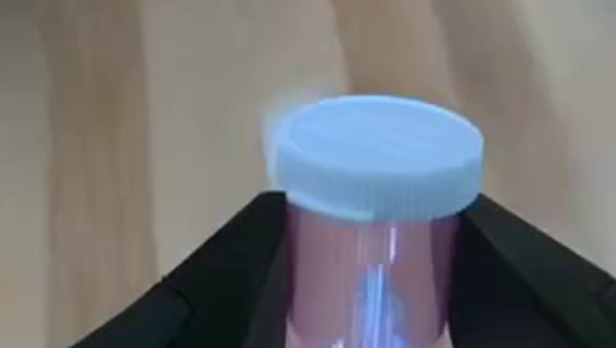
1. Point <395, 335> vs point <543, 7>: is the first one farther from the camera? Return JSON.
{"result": false}
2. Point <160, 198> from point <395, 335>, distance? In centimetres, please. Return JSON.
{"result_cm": 21}
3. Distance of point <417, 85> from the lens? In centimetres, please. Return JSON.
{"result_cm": 30}
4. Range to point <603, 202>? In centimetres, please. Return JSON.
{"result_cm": 27}
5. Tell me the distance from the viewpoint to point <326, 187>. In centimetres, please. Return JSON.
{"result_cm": 9}
